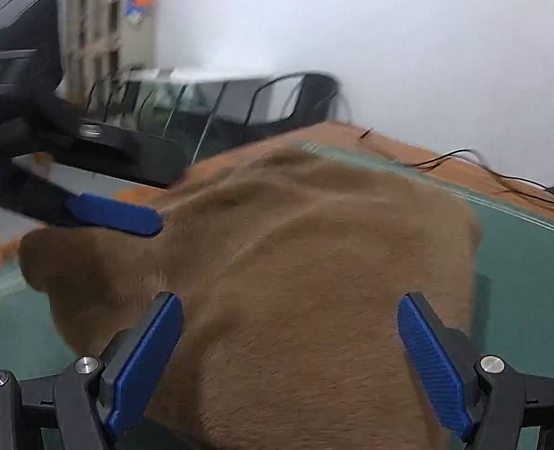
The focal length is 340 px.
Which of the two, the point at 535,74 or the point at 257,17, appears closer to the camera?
the point at 535,74

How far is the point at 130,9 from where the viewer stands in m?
2.408

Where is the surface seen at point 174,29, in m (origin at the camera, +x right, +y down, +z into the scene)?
(-0.935, -1.721, 2.564)

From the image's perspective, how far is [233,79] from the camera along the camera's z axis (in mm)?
2032

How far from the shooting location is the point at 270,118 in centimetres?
233.9

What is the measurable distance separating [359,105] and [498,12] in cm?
105.0

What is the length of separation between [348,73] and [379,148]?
60.63 inches

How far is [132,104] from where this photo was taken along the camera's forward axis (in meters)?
2.348

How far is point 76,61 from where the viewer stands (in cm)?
291.2

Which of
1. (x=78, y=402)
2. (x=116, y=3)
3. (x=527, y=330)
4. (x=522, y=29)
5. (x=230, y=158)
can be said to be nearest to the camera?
(x=78, y=402)

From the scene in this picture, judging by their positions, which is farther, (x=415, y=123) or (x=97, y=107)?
(x=97, y=107)

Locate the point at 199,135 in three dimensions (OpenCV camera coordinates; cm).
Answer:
(-56.6, -64.6, 236.4)

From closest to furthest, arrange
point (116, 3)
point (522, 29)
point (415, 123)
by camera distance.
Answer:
point (522, 29) → point (415, 123) → point (116, 3)

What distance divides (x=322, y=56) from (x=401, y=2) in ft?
2.052

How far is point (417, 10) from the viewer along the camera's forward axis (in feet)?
4.959

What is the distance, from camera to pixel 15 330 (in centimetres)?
19.6

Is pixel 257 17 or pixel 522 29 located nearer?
pixel 522 29

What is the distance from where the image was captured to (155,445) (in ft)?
0.484

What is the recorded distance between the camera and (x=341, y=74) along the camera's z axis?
6.374 ft

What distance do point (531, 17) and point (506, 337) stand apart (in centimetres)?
187.9

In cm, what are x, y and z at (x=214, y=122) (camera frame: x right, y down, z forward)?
(-44.5, -72.3, 231.2)

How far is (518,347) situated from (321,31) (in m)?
2.144

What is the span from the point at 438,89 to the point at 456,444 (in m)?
1.915
